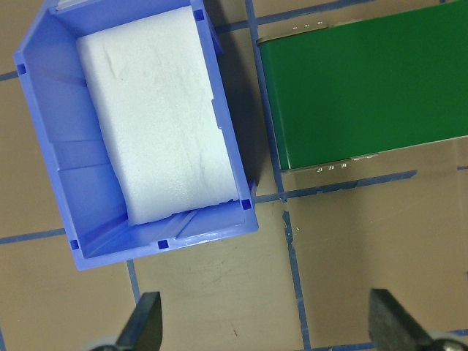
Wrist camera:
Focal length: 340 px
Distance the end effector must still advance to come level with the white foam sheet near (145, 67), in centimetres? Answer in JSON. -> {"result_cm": 29.8}
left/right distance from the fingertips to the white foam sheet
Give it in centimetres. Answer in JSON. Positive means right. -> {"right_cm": -13.2}
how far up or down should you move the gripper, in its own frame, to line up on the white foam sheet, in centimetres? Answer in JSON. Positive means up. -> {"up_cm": 16.6}
